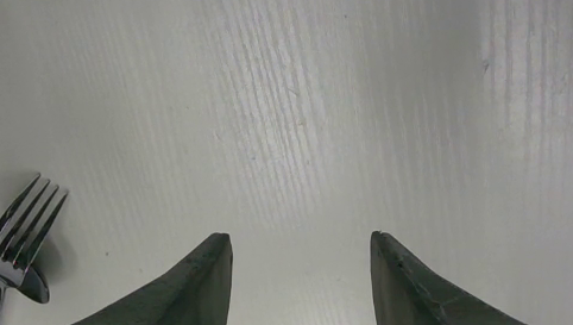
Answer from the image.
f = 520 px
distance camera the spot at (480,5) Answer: 0.182m or so.
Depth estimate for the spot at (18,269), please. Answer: The depth is 0.273m.
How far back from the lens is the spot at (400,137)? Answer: That's 0.210m.
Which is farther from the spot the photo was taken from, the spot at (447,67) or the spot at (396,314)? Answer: I'd go with the spot at (447,67).
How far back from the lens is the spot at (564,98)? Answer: Its depth is about 0.187m.
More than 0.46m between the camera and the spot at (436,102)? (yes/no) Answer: No.
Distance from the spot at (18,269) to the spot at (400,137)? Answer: About 0.209m apart.
